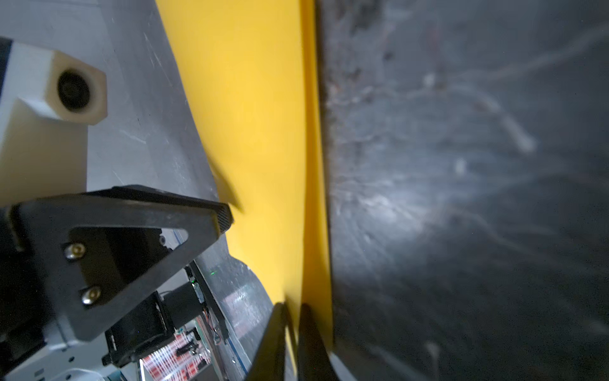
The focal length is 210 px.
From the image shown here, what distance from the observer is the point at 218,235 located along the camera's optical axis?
113mm

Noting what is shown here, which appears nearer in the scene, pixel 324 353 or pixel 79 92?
pixel 324 353

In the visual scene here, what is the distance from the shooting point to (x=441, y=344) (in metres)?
0.047

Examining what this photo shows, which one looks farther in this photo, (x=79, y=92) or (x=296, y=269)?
(x=79, y=92)

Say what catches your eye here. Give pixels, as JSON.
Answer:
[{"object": "paper", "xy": [257, 115]}]

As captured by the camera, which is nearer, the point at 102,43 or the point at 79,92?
the point at 79,92

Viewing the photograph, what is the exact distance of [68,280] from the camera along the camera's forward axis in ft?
0.315

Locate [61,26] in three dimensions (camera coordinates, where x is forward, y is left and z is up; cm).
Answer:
(41.2, 44.5, 29.9)

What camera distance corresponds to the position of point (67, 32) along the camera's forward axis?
1.374 ft

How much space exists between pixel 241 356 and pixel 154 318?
16.3cm

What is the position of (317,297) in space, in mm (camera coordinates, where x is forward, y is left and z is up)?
(80, -10, -37)

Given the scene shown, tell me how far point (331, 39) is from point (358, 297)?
64 millimetres

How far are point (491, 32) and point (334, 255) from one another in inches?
2.22

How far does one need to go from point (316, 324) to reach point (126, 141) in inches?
24.79

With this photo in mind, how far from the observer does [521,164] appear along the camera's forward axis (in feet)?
0.095

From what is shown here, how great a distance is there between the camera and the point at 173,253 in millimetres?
109

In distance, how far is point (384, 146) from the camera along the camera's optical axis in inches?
1.70

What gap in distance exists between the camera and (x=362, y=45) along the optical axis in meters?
0.041
